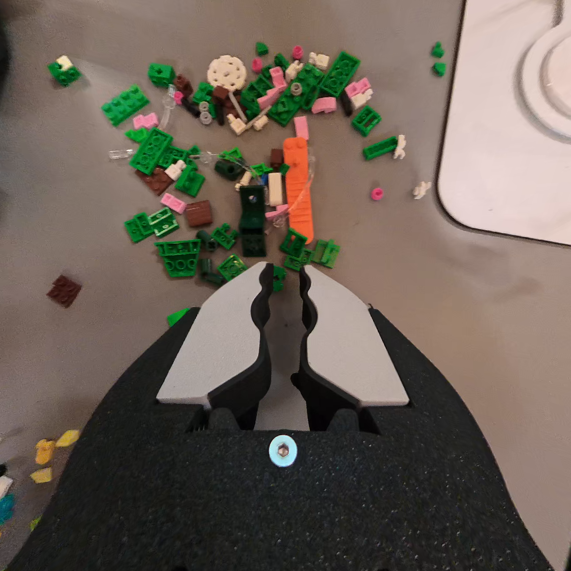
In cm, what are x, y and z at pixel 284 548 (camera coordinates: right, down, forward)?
(0.0, 4.2, 3.8)

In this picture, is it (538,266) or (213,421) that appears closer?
(213,421)

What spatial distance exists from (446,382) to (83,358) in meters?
0.21

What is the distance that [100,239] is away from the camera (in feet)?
0.57

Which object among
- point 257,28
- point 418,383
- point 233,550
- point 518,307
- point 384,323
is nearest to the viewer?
point 233,550

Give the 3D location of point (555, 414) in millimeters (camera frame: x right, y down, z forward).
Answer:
(174, 83, 155)

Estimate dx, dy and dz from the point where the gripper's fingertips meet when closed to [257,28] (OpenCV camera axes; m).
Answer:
(-0.021, -0.184, 0.038)

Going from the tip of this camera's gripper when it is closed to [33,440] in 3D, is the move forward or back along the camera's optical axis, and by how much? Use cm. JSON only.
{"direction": "forward", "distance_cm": 1.9}

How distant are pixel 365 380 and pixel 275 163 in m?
0.15

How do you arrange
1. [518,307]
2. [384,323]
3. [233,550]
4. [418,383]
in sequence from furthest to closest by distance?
[518,307]
[384,323]
[418,383]
[233,550]

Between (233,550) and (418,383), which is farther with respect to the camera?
(418,383)

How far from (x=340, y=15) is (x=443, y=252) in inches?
7.62

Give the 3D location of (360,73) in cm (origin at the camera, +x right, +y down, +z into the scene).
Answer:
(5.5, -15.6, 17.7)

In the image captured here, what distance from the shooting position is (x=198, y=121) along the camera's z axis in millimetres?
178

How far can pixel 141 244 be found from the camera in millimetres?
172

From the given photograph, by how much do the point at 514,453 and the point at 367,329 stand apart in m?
0.17

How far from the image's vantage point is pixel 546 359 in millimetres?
158

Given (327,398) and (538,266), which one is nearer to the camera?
(327,398)

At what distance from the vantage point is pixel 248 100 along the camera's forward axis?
166mm

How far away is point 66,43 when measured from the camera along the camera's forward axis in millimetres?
185

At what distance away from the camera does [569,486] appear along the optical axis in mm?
151

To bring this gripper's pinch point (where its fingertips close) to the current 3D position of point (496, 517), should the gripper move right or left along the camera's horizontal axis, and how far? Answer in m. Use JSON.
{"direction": "right", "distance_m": 0.039}

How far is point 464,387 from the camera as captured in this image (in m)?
0.16

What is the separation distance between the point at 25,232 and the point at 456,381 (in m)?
0.32

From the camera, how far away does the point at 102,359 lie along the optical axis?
166 millimetres

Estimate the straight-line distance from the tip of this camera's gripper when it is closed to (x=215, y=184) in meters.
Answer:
0.09

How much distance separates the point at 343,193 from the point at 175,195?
12.1cm
